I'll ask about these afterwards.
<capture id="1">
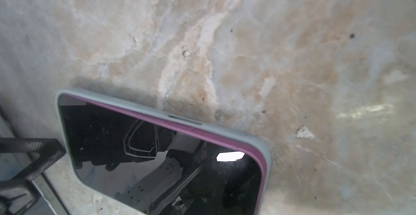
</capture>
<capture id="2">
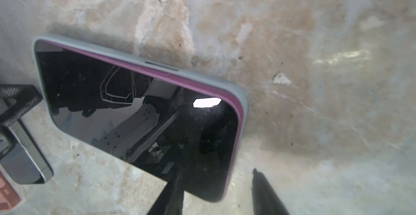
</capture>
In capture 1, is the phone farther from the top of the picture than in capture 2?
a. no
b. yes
b
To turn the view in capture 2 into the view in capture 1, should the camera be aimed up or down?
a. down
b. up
b
